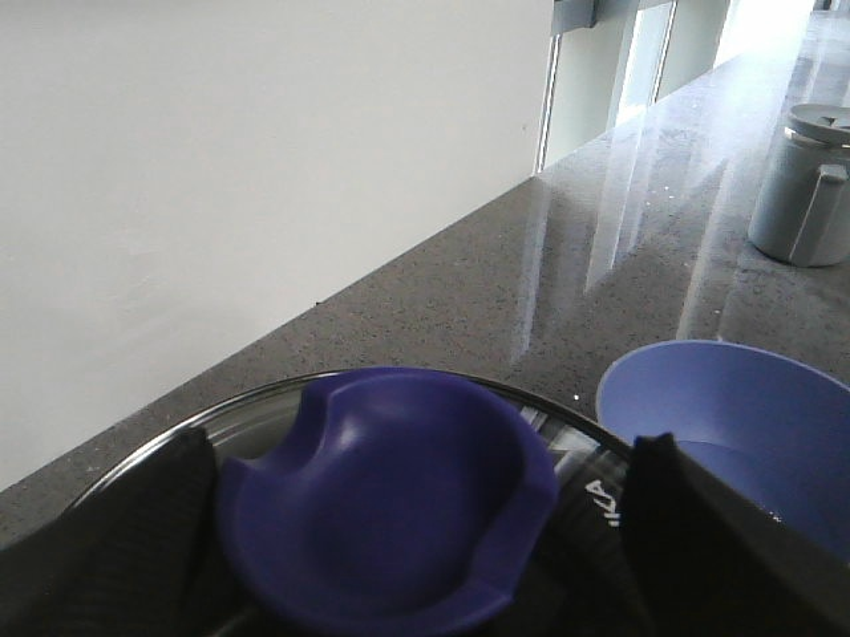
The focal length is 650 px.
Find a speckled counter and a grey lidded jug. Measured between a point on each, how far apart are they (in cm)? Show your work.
Speckled counter: pixel (533, 292), depth: about 54.4 cm
Grey lidded jug: pixel (805, 187), depth: about 55.8 cm
Offset across the image: about 24.7 cm
Depth offset = 55.8 - 54.4 = 1.4 cm
Distance = sqrt(offset across the image^2 + depth offset^2) = sqrt(24.7^2 + 1.4^2) = 24.7 cm
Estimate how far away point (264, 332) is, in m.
0.48
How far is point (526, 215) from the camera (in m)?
0.67
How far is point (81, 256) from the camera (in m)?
0.34
